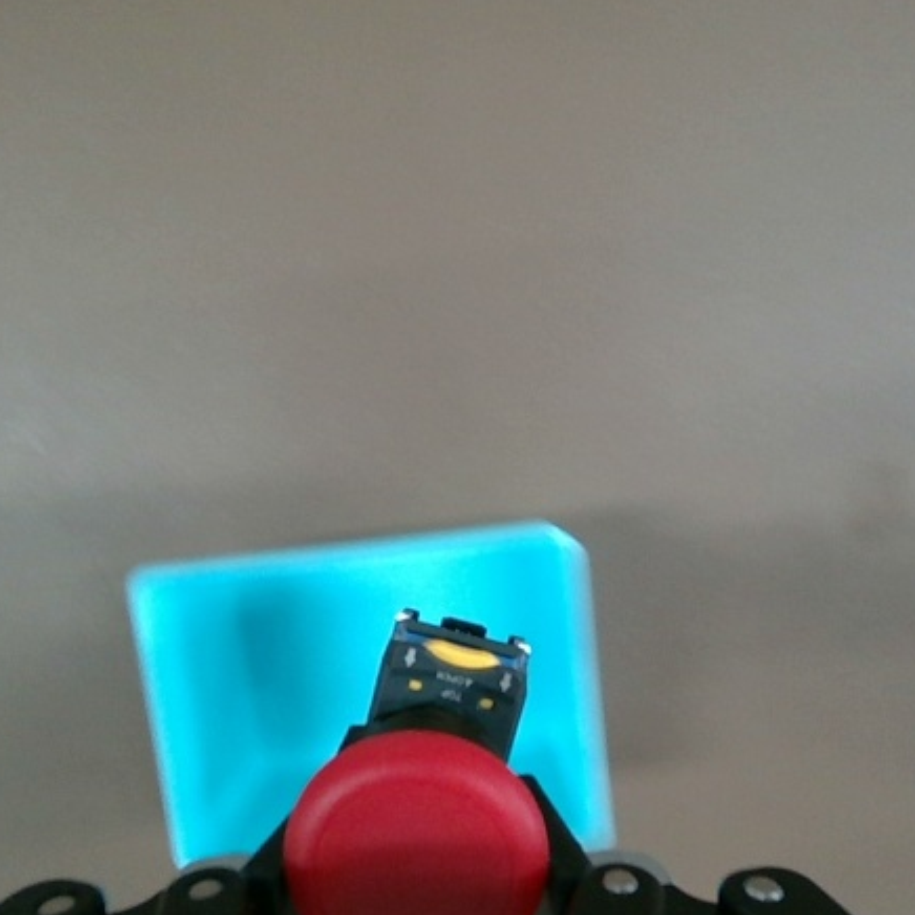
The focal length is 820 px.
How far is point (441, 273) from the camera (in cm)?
31.4
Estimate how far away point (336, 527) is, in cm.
32.6
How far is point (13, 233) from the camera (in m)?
0.315
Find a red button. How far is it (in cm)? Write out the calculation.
Position in the image: (416, 850)
Opposite edges: (286, 856), (546, 856)
Apparent size = 546 − 286 = 260 px
Real size ≈ 3.9 cm
Depth = focal length × real size ÷ apparent size = 820 × 3.9 ÷ 260 = 12.3 cm
